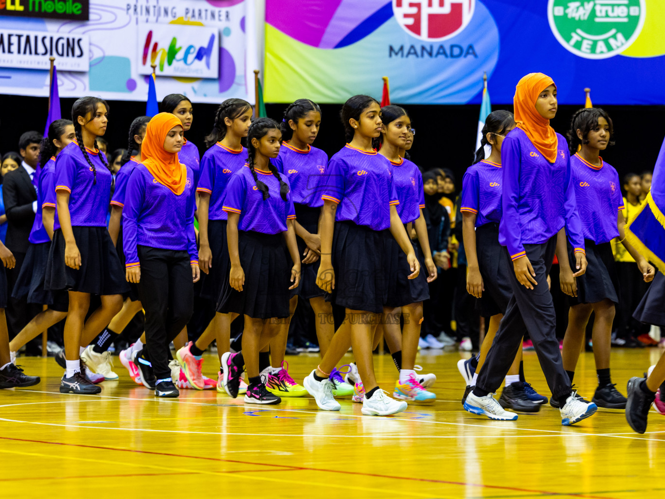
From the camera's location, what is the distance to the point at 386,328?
13609mm

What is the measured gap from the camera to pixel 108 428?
9.79 m

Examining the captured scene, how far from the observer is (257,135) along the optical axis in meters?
12.7

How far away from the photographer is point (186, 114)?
1451cm

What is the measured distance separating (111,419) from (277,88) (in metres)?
13.1

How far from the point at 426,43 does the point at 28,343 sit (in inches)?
218

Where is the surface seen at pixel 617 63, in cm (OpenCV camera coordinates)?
(307, -201, 2243)

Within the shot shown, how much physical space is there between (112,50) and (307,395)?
9163mm

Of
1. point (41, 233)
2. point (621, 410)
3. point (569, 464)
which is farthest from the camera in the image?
point (41, 233)

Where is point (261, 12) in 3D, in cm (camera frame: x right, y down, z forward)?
(-81, -269, 2364)

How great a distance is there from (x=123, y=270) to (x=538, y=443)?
573 cm

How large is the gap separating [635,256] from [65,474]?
212 inches

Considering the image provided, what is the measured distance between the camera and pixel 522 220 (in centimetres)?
1064

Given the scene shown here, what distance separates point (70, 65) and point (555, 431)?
12.7m

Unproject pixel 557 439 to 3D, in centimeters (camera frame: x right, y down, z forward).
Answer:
(100, 84, 923)

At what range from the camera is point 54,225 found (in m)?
13.9

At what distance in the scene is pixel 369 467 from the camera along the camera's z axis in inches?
297

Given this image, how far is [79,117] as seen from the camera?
1373 centimetres

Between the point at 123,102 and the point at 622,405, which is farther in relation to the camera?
the point at 123,102

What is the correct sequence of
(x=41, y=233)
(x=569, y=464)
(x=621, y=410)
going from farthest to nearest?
(x=41, y=233) → (x=621, y=410) → (x=569, y=464)

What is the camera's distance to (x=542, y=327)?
1035 centimetres

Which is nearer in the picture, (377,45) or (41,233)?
(41,233)
